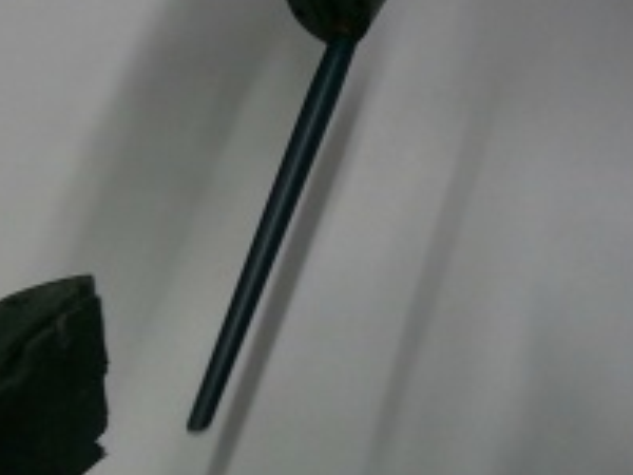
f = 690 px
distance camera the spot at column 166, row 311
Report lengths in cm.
23.9 cm.

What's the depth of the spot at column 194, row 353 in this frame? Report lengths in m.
0.228 m.

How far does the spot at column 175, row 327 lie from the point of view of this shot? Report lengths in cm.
23.5 cm.

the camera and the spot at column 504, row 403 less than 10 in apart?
Yes.

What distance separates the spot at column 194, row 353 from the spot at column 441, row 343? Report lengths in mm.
82 mm.

